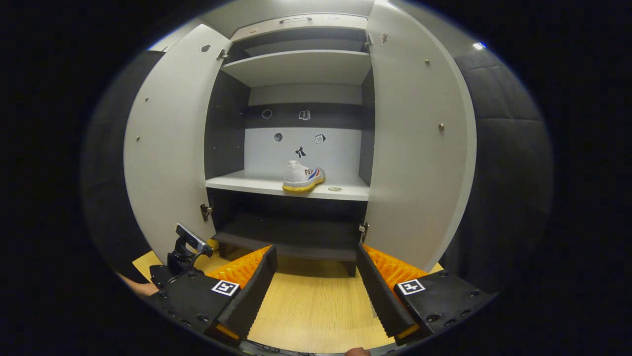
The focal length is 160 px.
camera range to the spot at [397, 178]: 8 inches
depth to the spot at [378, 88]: 11 inches
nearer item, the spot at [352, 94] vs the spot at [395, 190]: the spot at [395, 190]
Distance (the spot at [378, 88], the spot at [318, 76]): 13 inches
